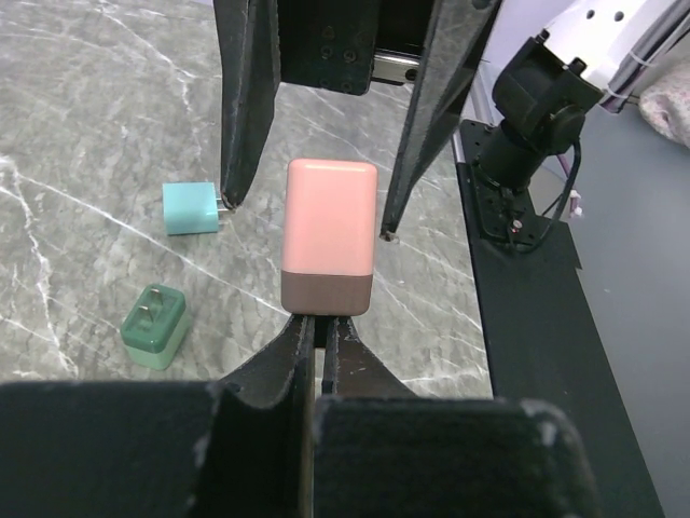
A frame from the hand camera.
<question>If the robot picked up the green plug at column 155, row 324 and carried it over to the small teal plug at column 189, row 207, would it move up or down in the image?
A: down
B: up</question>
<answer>B: up</answer>
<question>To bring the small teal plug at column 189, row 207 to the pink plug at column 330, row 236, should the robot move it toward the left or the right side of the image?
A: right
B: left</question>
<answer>A: right</answer>
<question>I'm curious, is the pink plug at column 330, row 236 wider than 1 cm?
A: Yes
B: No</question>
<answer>A: Yes</answer>
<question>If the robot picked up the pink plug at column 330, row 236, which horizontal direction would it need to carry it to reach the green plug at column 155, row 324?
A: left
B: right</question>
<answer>A: left</answer>
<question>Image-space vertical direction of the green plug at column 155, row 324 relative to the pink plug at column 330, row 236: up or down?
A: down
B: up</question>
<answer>A: down</answer>
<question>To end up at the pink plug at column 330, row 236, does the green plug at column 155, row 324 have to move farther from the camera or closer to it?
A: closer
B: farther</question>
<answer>A: closer</answer>
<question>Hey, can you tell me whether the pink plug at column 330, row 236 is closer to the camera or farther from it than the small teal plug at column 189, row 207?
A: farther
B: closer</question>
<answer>B: closer</answer>
